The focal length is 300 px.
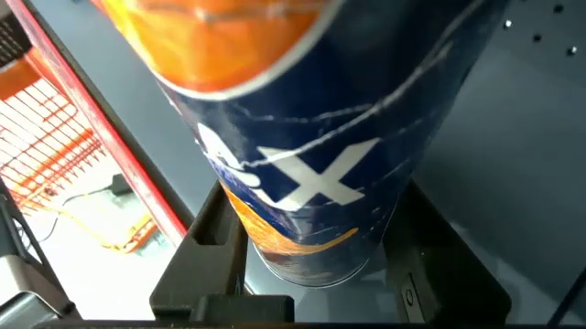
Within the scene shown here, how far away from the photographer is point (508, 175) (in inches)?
8.43

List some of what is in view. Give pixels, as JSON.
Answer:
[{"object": "orange cart", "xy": [55, 155]}]

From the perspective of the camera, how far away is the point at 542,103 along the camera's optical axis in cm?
24.1

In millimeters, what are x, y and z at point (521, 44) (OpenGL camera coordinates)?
(192, 102, -251)

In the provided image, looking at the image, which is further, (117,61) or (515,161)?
(117,61)

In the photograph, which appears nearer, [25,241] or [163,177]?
[163,177]

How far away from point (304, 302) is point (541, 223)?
6.39 inches

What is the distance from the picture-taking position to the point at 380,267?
187 mm

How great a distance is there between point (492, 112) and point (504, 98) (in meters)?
0.02

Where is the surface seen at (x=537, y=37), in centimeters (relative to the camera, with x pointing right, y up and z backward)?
(20.1, 10.5, -24.6)

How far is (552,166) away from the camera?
0.700 feet

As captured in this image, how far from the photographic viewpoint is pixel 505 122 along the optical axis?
0.24m

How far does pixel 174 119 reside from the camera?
27.9cm

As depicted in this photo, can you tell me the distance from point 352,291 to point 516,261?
0.343ft

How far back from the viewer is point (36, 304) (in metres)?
0.29

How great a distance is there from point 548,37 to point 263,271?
28.2cm

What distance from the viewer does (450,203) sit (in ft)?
0.68
